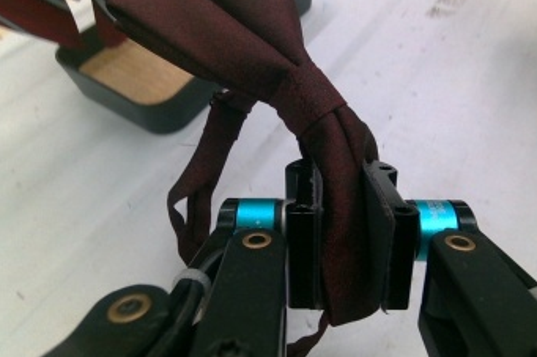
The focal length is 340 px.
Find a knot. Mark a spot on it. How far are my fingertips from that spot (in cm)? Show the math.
Where the fingertips would meet: pixel (334, 193), depth ≈ 11.4 cm
Knot: pixel (306, 96), depth ≈ 8.3 cm
Forward = object depth - fingertip depth = 8.3 - 11.4 = -3.1 cm
Right of the fingertips ≈ -0.9 cm
Down from the fingertips ≈ -2.6 cm
Total distance = √(forward² + right² + down²) = √((-3.1)² + (-0.9)² + (-2.6)²) = 4.1 cm
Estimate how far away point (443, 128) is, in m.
0.24
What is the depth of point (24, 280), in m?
0.17
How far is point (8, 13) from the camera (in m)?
0.17
